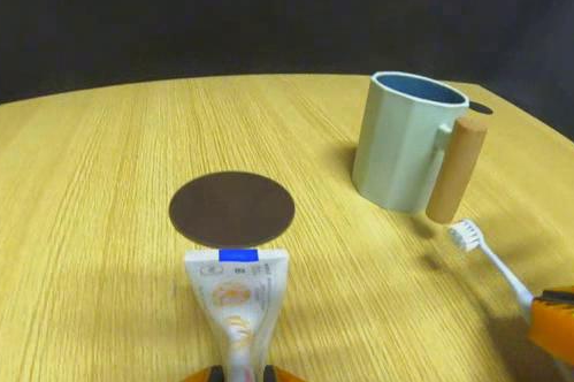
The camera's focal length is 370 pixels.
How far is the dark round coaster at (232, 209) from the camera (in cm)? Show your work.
Real size ≈ 9.3 cm
Edge pixels: (169, 209), (293, 209)
Apparent size = 293 - 169 = 124 px
Distance = focal length × real size / apparent size = 370 × 9.3 / 124 = 27.8 cm
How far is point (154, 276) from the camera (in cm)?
22.0
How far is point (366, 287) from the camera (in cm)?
21.7
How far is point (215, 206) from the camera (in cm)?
27.6
